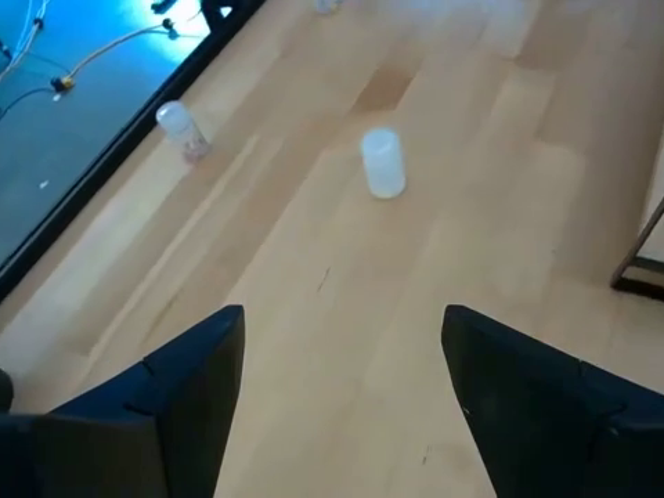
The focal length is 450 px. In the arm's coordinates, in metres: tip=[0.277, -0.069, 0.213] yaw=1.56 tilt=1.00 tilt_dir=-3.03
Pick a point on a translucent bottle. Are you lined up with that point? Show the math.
Translucent bottle: at (382, 150)
Spot straight below the gripper: (387, 488)
Gap right in the picture ≈ 0.026 m
Gap up in the picture ≈ 0.239 m
Picture right, in the arm's axes = (cos(yaw), sin(yaw)) = (cos(1.56), sin(1.56)) = (0.011, 1.000)
Picture up, in the arm's axes = (-sin(yaw), cos(yaw)) = (-1.000, 0.011)
Move = gap right × picture right + gap up × picture up = 0.026 × (0.011, 1.000) + 0.239 × (-1.000, 0.011) = (-0.239, 0.029) m
Target = tip + move = (0.277, -0.069) + (-0.239, 0.029) = (0.038, -0.040) m
Length of the move = √((-0.239)² + 0.029²) = 0.241 m
Lined up (within 0.02 m)? 0.241 ≥ 0.02, so no
